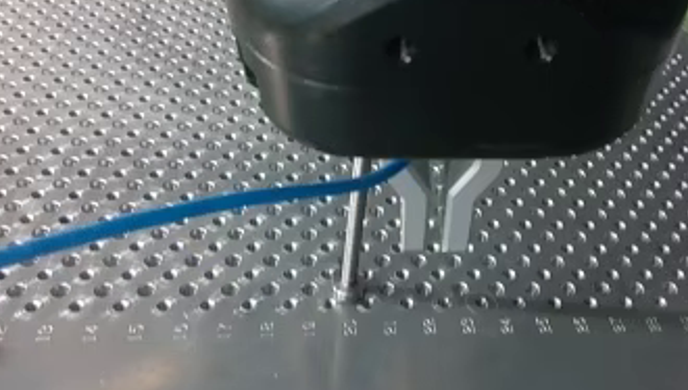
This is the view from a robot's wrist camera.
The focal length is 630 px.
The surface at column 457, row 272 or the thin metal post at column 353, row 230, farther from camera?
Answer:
the surface at column 457, row 272
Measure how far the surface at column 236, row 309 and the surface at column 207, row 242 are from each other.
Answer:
approximately 49 millimetres
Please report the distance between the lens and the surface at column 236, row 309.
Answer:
approximately 315 millimetres
